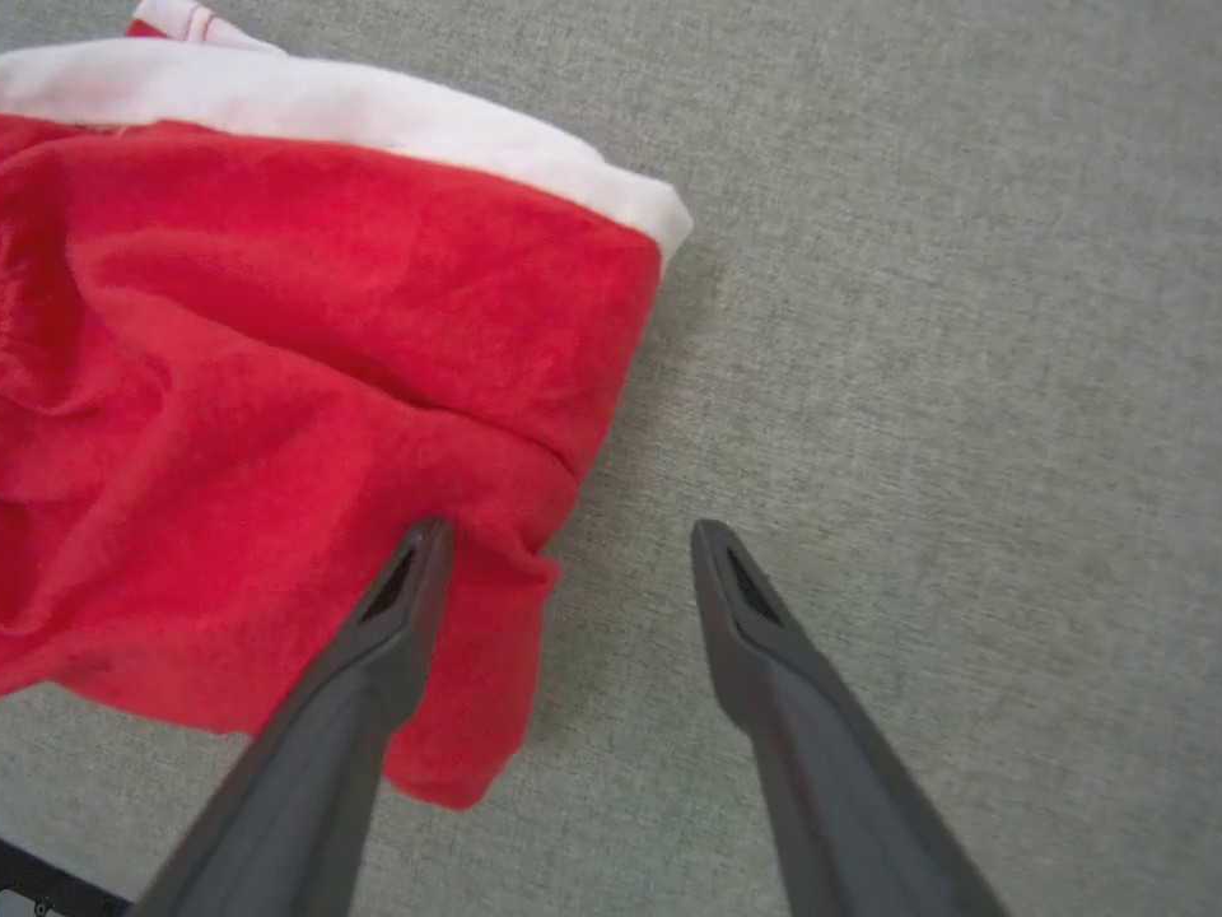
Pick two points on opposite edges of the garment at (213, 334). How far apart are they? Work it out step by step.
Actual span ≈ 14.7 cm
Edge pixels: (93, 700), (304, 59)
Span in the image = √((304 − 93)² + (700 − 59)²) = 675 px
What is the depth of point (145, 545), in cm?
12.7
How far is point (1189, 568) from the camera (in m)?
0.142
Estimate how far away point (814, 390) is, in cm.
14.8
